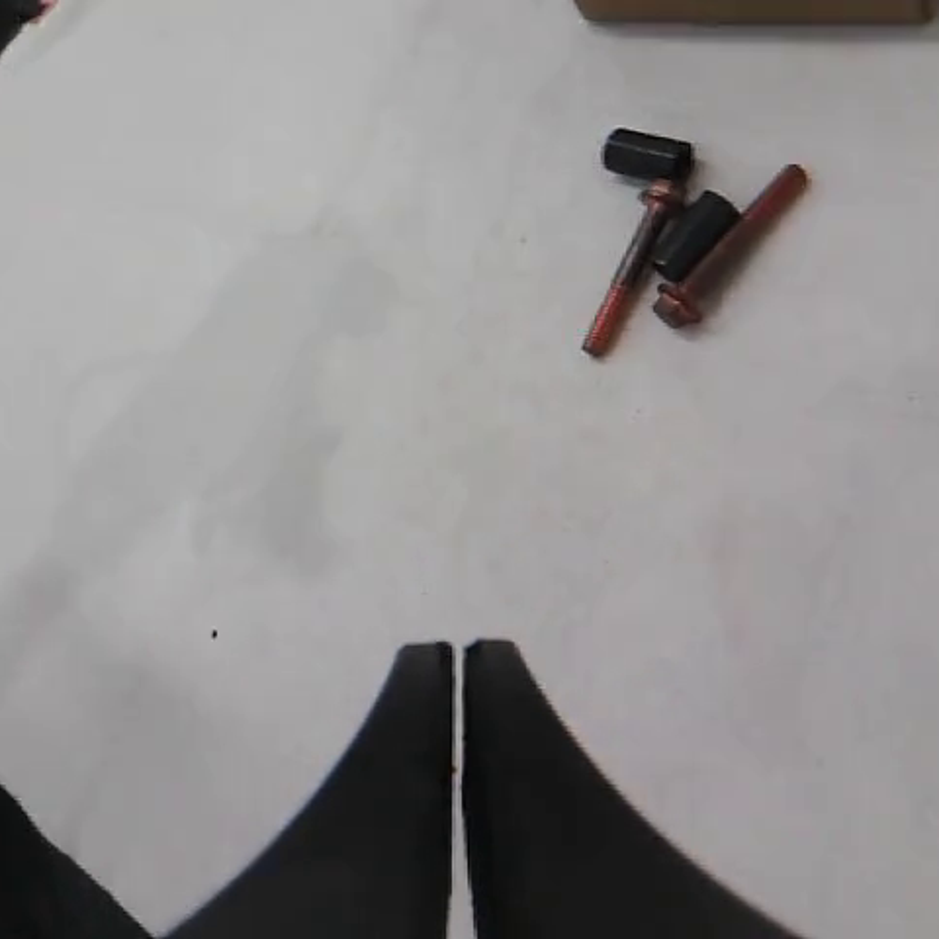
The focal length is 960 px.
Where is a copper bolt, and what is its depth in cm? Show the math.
Pixel: (677, 308)
Opposite edges: (664, 319), (807, 183)
Apparent span = sqrt((807 - 664)^2 + (319 - 183)^2) = 197 px
Actual span ≈ 7.3 cm
Distance from the camera = focal length * actual span / apparent span = 960 * 7.3 / 197 = 35.6 cm
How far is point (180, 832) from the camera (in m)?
0.411
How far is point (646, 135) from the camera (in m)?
0.387
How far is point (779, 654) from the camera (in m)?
0.313
